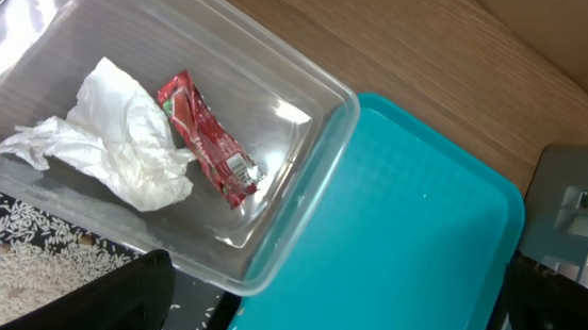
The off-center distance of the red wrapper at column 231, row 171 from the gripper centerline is 10 cm to the left.
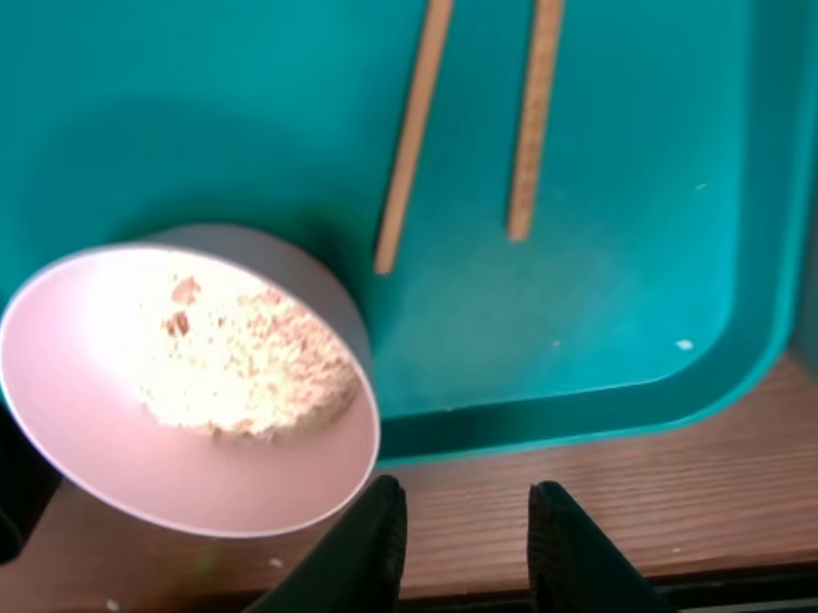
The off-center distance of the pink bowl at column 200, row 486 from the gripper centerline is 10 cm to the left.
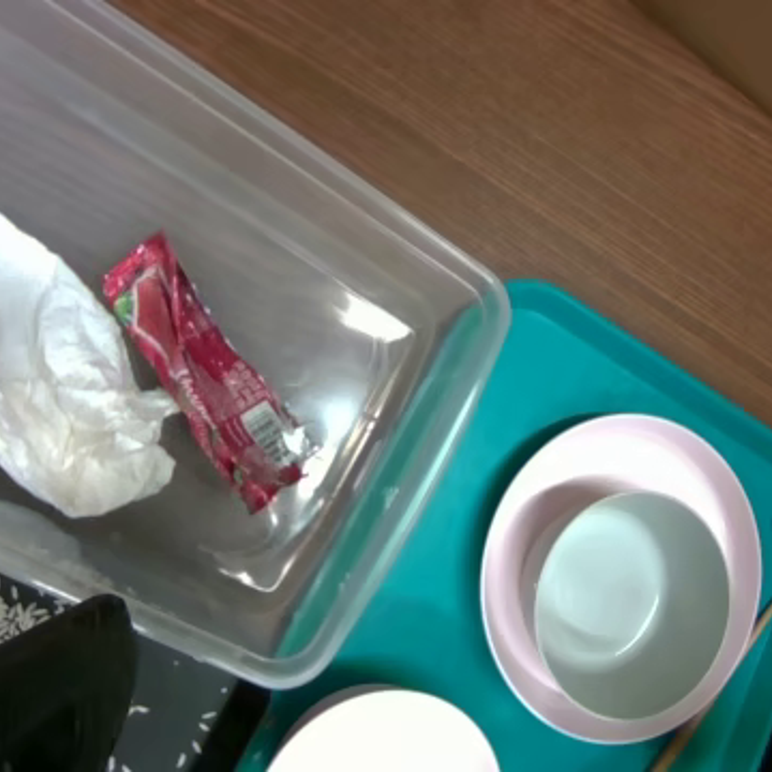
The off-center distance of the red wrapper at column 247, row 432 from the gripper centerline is 11 cm to the left.
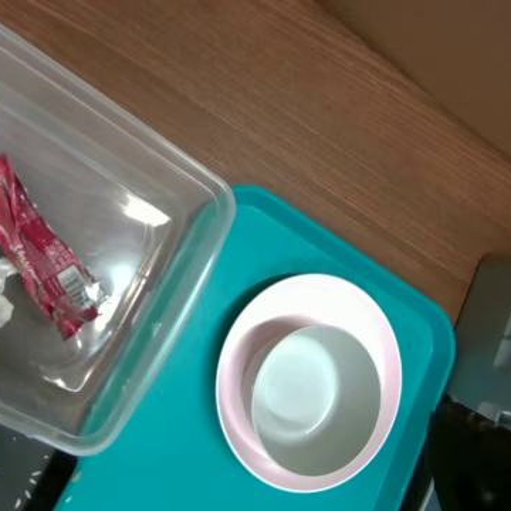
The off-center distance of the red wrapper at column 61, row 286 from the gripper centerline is 10 cm to the left.
